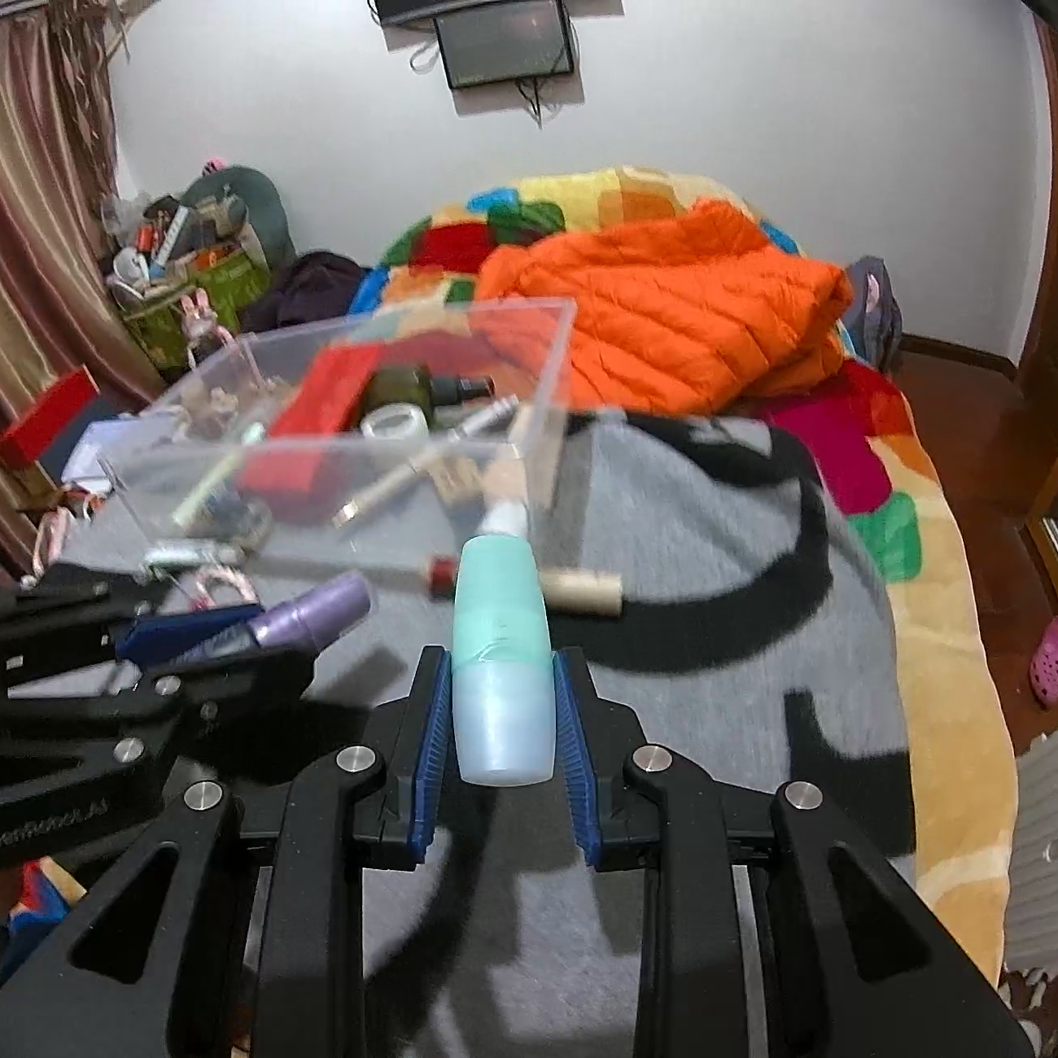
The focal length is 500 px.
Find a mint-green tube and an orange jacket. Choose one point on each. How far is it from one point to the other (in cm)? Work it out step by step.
Mint-green tube: at (504, 692), depth ≈ 11.0 cm
Orange jacket: at (693, 313), depth ≈ 43.9 cm
Gap across the image ≈ 32.7 cm
Depth gap = 43.9 - 11.0 = 32.9 cm
Distance = √(gap across the image² + depth gap²) = √(32.7² + 32.9²) = 46.4 cm
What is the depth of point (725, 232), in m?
0.522
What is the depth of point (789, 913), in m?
0.046
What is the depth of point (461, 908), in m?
0.122
